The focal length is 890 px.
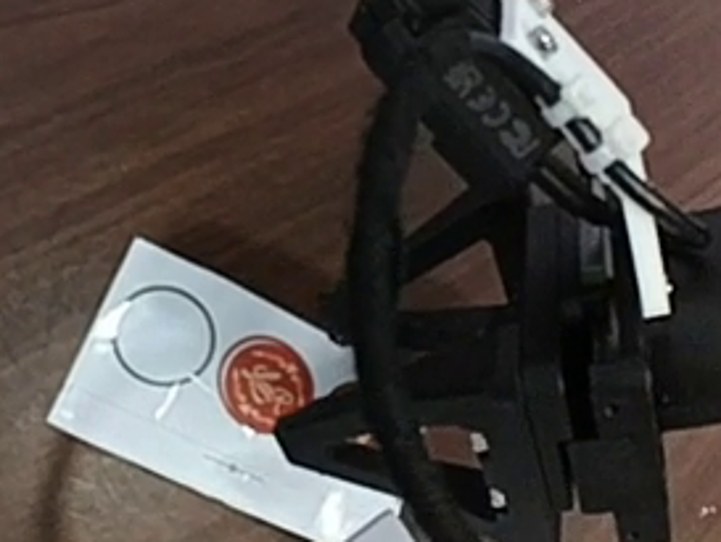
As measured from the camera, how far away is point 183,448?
10.40 inches

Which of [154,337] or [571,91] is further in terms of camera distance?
[154,337]

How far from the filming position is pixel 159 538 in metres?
0.253

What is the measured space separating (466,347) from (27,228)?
0.145m

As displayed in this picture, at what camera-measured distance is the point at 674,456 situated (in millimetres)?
347

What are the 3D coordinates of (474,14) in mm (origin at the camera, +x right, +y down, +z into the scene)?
(24, -53, 181)

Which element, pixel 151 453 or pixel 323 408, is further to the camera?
pixel 151 453

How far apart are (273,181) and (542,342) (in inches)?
5.59

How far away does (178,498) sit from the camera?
26.0 centimetres

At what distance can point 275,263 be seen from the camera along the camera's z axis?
300mm

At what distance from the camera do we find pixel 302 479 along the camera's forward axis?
276 mm

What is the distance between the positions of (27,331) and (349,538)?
0.120 meters

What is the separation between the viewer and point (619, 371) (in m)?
0.184

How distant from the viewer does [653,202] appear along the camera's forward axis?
0.191 metres

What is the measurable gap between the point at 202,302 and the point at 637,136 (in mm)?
153

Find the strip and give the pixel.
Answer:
(170,374)

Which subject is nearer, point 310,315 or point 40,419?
point 40,419

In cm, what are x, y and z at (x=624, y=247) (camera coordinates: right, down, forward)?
(6.0, -0.5, 19.6)
